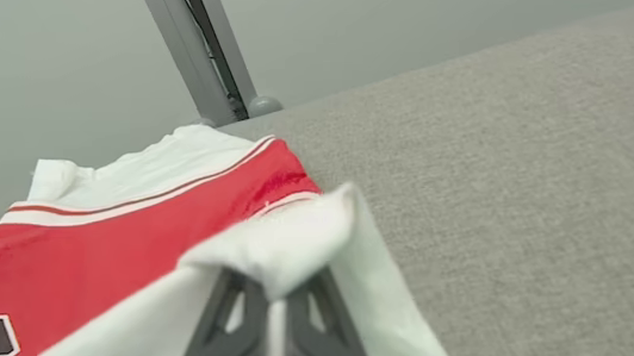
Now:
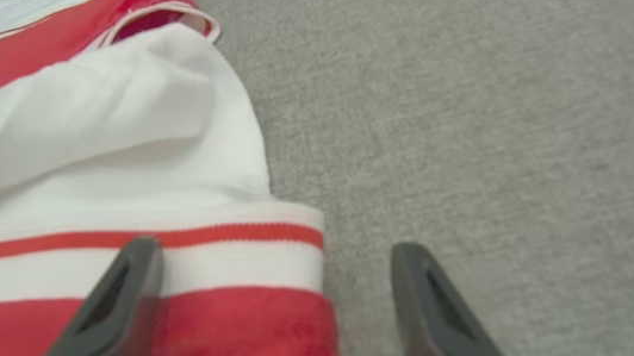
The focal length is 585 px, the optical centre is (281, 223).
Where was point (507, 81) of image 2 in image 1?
out of view
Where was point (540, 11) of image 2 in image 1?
out of view
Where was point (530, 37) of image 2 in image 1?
out of view
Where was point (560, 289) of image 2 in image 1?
out of view
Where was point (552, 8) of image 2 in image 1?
out of view
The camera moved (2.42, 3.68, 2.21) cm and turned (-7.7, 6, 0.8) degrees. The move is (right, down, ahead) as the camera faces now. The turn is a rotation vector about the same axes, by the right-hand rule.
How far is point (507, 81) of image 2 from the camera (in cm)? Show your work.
In image 1: out of view, so can't triangulate
Depth by eye: about 15.2 cm
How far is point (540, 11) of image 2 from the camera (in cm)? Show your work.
In image 1: out of view, so can't triangulate
Depth by eye: about 16.8 cm
